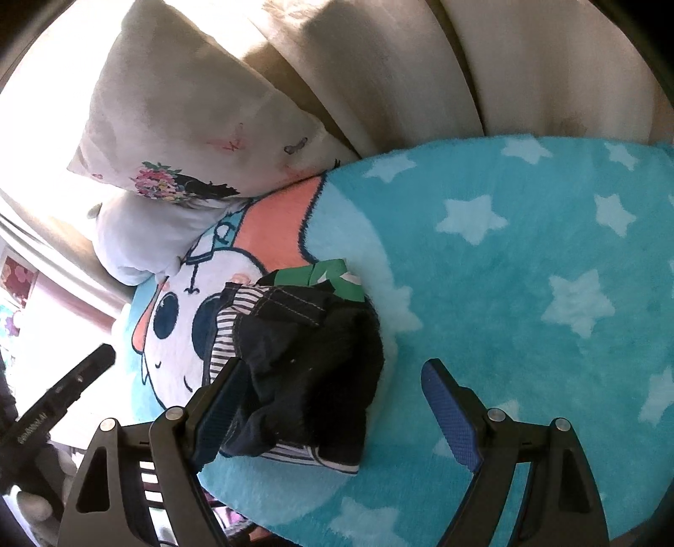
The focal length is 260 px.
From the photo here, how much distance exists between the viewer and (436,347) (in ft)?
0.531

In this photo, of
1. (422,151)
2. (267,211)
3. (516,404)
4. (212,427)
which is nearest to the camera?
(212,427)

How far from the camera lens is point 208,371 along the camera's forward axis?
0.633ft

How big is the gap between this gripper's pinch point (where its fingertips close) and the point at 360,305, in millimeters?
61

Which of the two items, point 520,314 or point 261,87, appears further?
point 261,87

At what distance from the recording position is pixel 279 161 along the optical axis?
0.872 ft

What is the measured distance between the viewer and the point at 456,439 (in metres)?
0.070

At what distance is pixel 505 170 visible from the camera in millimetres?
181

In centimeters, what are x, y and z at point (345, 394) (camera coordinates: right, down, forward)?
(0.6, 6.3, 14.2)

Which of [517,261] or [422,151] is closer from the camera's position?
[517,261]

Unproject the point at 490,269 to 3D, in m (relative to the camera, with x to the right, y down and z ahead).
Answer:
(0.113, -0.012, 0.164)

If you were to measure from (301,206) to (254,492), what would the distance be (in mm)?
304

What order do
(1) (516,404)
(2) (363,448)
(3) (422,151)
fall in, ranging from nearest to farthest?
1. (1) (516,404)
2. (2) (363,448)
3. (3) (422,151)

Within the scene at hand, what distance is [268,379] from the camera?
15.0cm

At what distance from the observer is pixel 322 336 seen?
0.162m

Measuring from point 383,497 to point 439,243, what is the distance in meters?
0.194

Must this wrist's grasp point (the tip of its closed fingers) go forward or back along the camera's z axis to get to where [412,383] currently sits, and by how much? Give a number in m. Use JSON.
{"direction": "forward", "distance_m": 0.030}

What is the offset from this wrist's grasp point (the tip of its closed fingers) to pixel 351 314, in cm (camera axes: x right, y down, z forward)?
(1.0, -1.8, 3.5)

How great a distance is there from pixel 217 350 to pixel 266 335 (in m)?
0.061

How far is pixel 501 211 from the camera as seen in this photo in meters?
0.174

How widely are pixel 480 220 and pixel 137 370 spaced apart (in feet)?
1.847

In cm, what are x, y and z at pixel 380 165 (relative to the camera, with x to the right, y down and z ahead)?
(5.0, -13.1, 25.7)

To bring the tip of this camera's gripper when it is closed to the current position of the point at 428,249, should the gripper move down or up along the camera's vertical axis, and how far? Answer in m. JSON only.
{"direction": "up", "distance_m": 0.066}

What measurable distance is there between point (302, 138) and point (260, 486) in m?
0.347

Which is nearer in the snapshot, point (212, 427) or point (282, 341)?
point (212, 427)

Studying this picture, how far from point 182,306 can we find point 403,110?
16.11 inches

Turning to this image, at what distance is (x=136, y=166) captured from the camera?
0.211 meters
